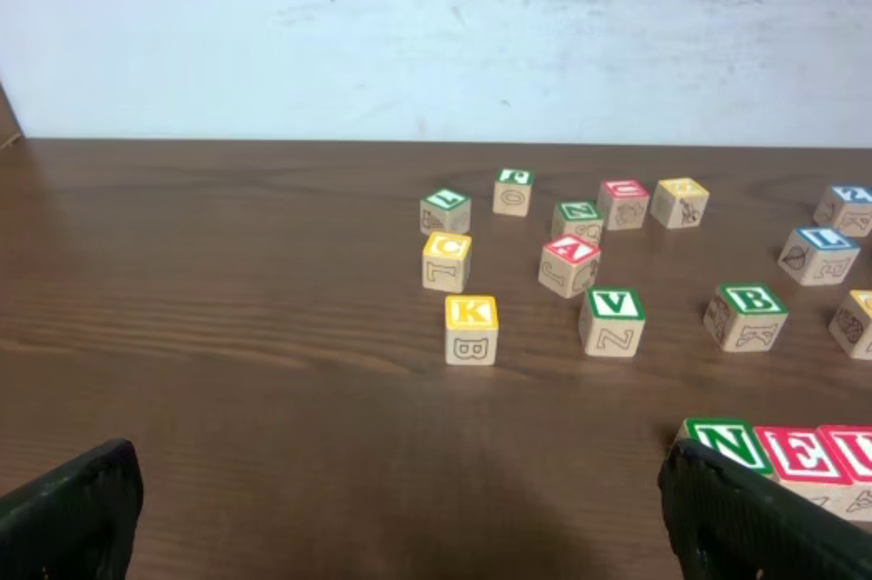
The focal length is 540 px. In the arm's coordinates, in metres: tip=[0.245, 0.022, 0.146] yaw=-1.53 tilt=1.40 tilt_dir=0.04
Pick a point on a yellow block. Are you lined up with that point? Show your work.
Yellow block: pixel (471, 314)
Spot straight below the gripper: below the picture
Error right in the picture: about 0.042 m
Error up in the picture: about 0.191 m
Picture right, in the arm's axes = (cos(yaw), sin(yaw)) = (cos(-1.53), sin(-1.53)) = (0.041, -0.999)
Picture up, in the arm's axes = (-sin(yaw), cos(yaw)) = (0.999, 0.041)
Move = error right * picture right + error up * picture up = 0.042 * (0.041, -0.999) + 0.191 * (0.999, 0.041) = (0.193, -0.034) m
Target = tip + move = (0.245, 0.022) + (0.193, -0.034) = (0.438, -0.012) m
Length of the move = sqrt(0.193^2 + (-0.034)^2) = 0.196 m
Lined up (within 0.02 m)? 0.196 >= 0.02, so no
